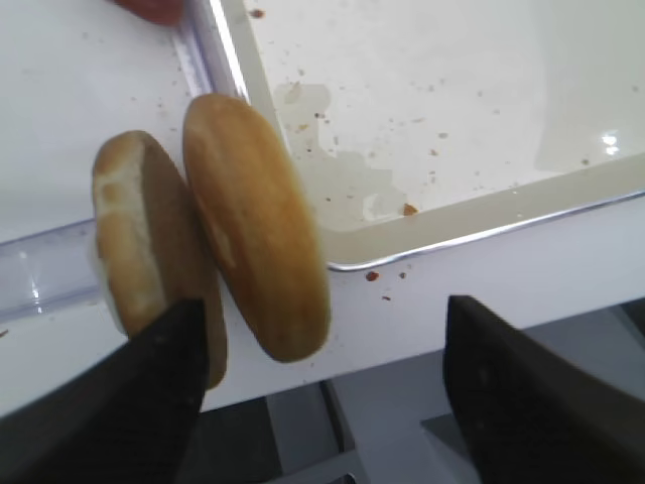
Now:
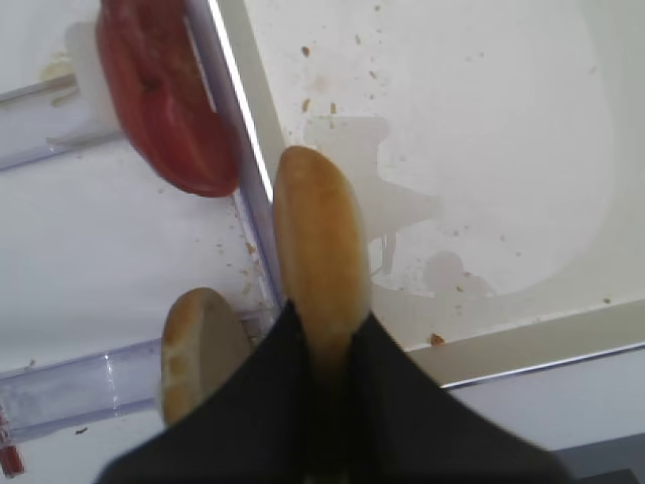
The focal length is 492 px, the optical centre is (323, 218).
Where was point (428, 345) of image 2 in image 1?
[401, 216]
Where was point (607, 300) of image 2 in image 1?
[585, 162]
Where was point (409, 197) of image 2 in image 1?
[381, 44]
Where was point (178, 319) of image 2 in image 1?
[113, 150]
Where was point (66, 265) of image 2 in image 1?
out of view
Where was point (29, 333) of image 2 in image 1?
out of view
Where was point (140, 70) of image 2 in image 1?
out of view
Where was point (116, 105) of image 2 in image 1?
out of view
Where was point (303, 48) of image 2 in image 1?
out of view
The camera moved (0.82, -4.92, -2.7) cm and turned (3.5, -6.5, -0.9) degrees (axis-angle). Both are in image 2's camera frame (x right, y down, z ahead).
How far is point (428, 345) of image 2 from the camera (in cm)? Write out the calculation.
Same point in image 1: (401, 216)
Lens distortion: small
Without the rotation = (401, 216) rotated by (-3.5, 6.5, 0.9) degrees = (460, 248)
Shift in y = 248 - 345 = -97 px
Pixels from centre = 248 - 218 = 30 px
Depth = (focal length · move down - pixels from centre · move ahead) / shift = (492 · (-4.92) - 30 · (-2.7)) / (-97) = (-2420.64 - (-81)) / (-97) = -2339.64 / (-97) = 24.1 cm
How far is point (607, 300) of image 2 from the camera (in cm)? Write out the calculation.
Same point in image 1: (585, 162)
Lens distortion: small
Without the rotation = (585, 162) rotated by (-3.5, 6.5, 0.9) degrees = (661, 194)
Shift in y = 194 - 300 = -106 px
Pixels from centre = 194 - 218 = -24 px
Depth = (focal length · move down - pixels from centre · move ahead) / shift = (492 · (-4.92) - (-24) · (-2.7)) / (-106) = (-2420.64 - 64.8) / (-106) = -2485.44 / (-106) = 23.4 cm
